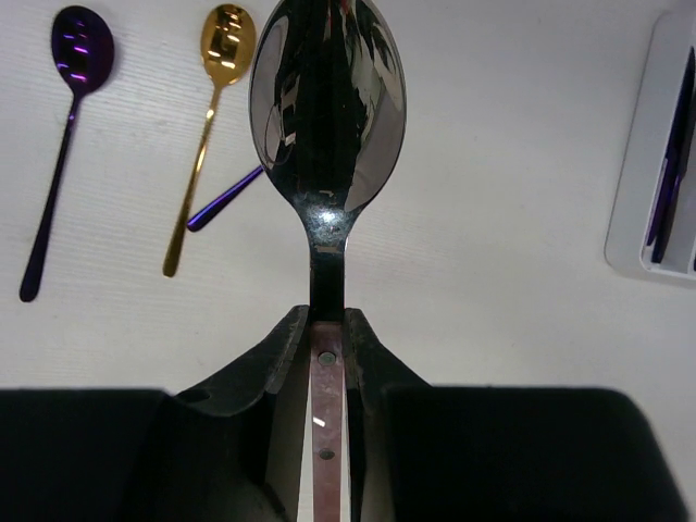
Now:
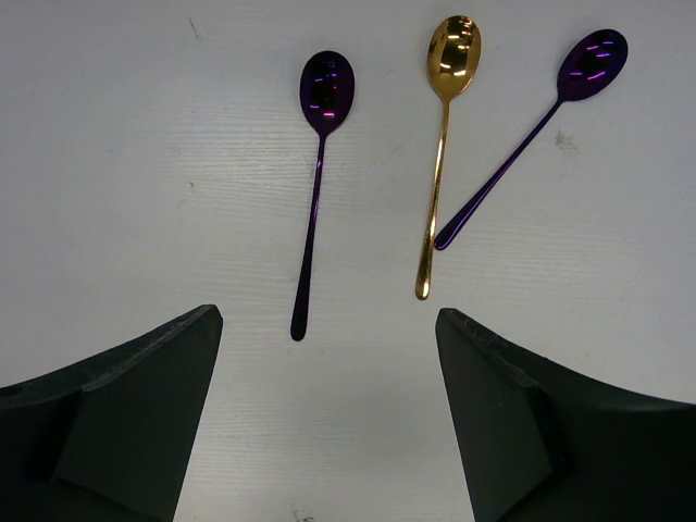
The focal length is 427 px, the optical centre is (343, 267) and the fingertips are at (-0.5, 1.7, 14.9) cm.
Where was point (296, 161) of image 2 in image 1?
[44, 116]
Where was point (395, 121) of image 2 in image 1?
[162, 97]
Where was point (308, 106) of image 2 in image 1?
[58, 62]
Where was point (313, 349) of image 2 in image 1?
[44, 312]
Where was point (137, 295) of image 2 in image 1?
out of view
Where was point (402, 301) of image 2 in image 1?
[149, 276]
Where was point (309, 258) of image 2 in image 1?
[49, 219]
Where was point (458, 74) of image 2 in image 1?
[226, 65]
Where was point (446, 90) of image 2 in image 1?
[217, 77]
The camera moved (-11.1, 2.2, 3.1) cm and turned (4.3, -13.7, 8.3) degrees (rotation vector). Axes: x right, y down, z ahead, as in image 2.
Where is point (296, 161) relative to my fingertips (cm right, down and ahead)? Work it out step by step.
In image 1: (44, 116)
Lens distortion: small
Corrected for the turn = (44, 116) rotated by (-4.3, 13.7, -8.3) degrees = (167, 199)
Shift in x = 167 - 296 = -129 px
Pixels from centre = 167 - 343 = -176 px
Depth = (focal length * move right - pixels from centre * move ahead) / shift = (427 * (-11.1) - (-176) * 3.1) / (-129) = (-4739.7 - (-545.6)) / (-129) = -4194.1 / (-129) = 32.5 cm
Right of the camera = (x - centre x) * depth / focal length = (296 - 343) * 32.5 / 427 = -3.6 cm
Down from the camera = (y - centre y) * depth / focal length = (161 - 267) * 32.5 / 427 = -8.1 cm
From the fingertips = (right, down, depth) - fingertips = (-3.6, -8.1, 32.5) - (-0.5, 1.7, 14.9) = (-3.1, -9.8, 17.6) cm
Is that point where the fingertips would close? no
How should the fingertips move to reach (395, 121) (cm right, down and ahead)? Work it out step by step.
In image 1: (162, 97)
Lens distortion: small
Corrected for the turn = (162, 97) rotated by (-4.3, 13.7, -8.3) degrees = (258, 162)
Shift in x = 258 - 395 = -137 px
Pixels from centre = 258 - 343 = -85 px
Depth = (focal length * move right - pixels from centre * move ahead) / shift = (427 * (-11.1) - (-85) * 3.1) / (-137) = (-4739.7 - (-263.5)) / (-137) = -4476.2 / (-137) = 32.7 cm
Right of the camera = (x - centre x) * depth / focal length = (395 - 343) * 32.7 / 427 = 4.0 cm
Down from the camera = (y - centre y) * depth / focal length = (121 - 267) * 32.7 / 427 = -11.2 cm
From the fingertips = (right, down, depth) - fingertips = (4.0, -11.2, 32.7) - (-0.5, 1.7, 14.9) = (4.5, -12.9, 17.8) cm
Is that point where the fingertips would close? no
